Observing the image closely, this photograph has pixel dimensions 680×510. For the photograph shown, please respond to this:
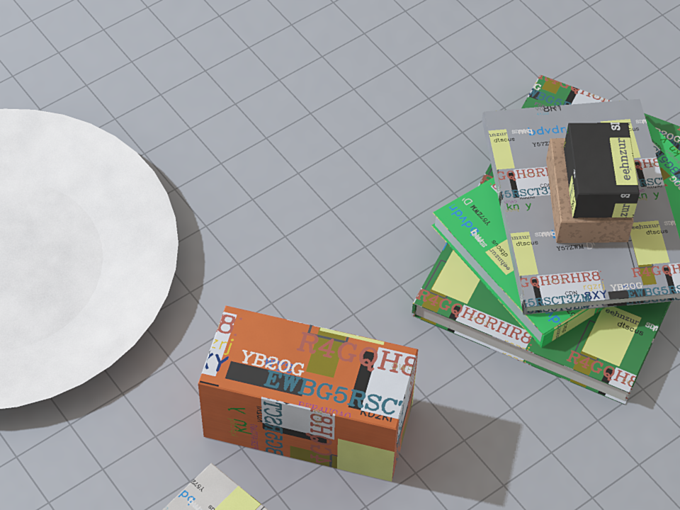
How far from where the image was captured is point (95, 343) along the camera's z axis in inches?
45.15

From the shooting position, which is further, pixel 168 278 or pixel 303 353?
pixel 168 278

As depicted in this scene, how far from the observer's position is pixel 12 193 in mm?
1231

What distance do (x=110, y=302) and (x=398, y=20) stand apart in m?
0.348

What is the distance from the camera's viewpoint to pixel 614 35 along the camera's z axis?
133.5cm

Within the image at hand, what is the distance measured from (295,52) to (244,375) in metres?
0.348

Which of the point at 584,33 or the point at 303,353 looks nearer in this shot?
the point at 303,353

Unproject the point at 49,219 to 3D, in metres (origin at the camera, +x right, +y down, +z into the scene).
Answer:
(-0.212, -0.026, 1.217)

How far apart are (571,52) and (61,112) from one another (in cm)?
40.3

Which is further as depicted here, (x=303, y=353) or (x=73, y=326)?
(x=73, y=326)

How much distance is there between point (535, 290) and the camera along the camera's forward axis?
114.1cm

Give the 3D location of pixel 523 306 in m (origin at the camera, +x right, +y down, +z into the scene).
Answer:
(0.125, 0.035, 1.139)

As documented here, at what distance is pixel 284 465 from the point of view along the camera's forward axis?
1111mm

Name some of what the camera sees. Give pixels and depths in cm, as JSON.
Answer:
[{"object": "book", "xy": [532, 221], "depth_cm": 117.4}]

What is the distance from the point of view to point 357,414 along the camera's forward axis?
41.38 inches

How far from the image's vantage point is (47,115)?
1253mm

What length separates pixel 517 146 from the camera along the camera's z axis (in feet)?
3.976

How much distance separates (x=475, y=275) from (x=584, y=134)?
0.125m
